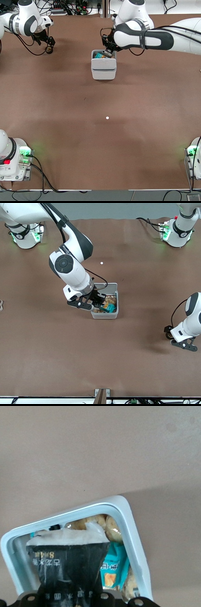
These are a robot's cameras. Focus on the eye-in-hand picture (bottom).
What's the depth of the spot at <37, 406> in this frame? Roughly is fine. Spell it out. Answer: Thirty-one centimetres.
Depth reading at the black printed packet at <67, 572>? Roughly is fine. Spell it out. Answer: Eleven centimetres.
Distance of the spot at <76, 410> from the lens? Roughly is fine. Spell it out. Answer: Thirty centimetres.
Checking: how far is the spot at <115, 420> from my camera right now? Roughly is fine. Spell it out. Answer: Thirty centimetres.
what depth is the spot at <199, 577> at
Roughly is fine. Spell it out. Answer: Thirty-one centimetres.
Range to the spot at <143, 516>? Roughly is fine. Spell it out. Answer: Thirty-one centimetres.
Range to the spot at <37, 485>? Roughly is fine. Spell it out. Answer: Thirty-four centimetres.
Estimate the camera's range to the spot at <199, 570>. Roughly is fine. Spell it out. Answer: Thirty-one centimetres.
